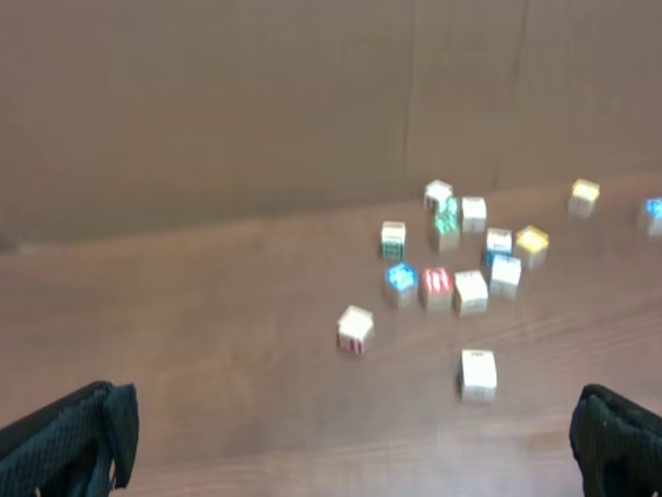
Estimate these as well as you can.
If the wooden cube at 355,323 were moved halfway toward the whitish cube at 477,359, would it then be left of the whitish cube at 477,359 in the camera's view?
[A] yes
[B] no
A
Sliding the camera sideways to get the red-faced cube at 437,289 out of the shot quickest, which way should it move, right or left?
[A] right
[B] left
B
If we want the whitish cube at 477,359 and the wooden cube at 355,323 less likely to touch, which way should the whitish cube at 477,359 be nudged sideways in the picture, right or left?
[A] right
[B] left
A
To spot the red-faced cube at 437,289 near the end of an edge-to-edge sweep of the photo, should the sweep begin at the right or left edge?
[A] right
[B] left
B
